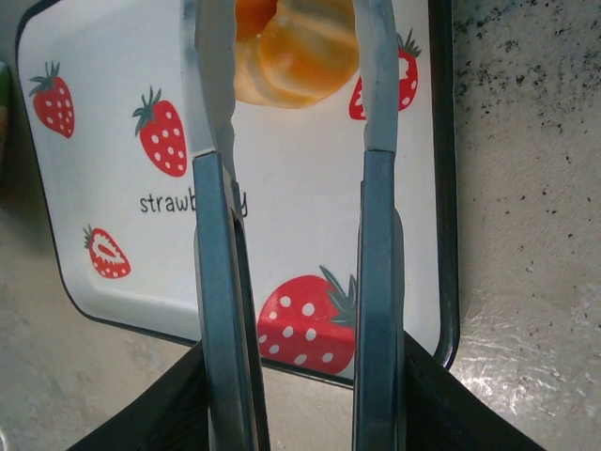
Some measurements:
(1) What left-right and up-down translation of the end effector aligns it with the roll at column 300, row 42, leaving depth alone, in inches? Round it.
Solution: left 0, up 3
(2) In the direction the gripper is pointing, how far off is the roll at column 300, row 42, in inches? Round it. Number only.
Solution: 4
